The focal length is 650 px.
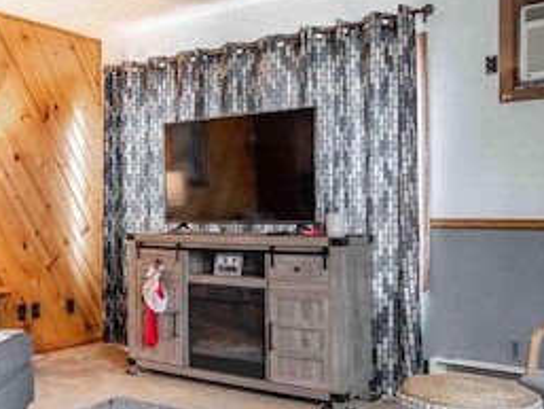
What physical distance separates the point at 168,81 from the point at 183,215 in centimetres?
103

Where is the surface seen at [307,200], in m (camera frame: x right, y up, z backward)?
(0.21, 0.02, -4.05)

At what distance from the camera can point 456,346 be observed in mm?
3769

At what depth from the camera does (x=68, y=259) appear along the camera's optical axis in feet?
16.6

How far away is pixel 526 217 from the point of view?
11.8 feet

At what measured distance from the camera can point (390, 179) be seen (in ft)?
12.7

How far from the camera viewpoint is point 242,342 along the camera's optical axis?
154 inches

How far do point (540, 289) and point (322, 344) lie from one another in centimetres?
118

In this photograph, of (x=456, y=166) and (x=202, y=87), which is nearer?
(x=456, y=166)

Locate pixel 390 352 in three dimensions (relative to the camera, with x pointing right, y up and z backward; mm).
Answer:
(679, -865, -3832)

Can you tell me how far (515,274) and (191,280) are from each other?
1.88 meters

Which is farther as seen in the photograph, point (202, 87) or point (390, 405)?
point (202, 87)

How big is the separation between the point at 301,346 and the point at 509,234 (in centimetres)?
128

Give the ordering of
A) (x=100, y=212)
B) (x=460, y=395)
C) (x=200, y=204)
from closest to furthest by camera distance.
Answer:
(x=460, y=395) → (x=200, y=204) → (x=100, y=212)

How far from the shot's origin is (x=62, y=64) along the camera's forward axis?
200 inches

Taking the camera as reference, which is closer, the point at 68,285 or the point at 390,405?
the point at 390,405

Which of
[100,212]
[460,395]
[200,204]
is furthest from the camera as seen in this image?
[100,212]

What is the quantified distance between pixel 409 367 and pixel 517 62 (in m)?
1.78

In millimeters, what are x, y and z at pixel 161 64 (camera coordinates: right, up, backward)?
(-836, 1045, -4877)

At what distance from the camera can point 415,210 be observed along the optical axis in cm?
380

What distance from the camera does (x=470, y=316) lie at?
3729mm

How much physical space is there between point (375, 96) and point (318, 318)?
4.43 ft

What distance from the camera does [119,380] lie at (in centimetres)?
407
